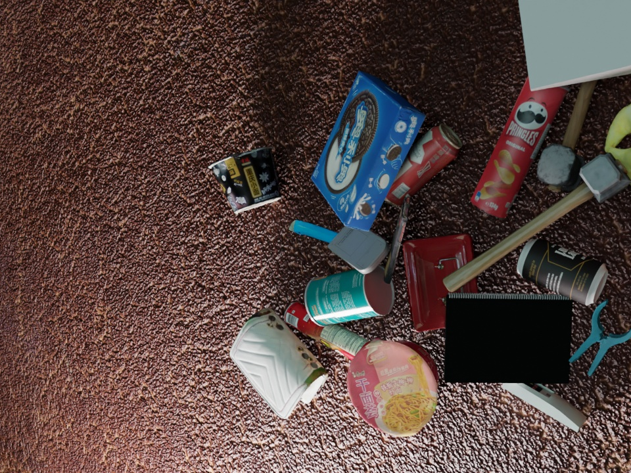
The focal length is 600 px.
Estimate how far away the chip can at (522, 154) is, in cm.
98.7
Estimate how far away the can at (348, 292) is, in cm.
116.6
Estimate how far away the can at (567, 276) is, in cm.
96.3
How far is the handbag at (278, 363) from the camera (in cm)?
126.8
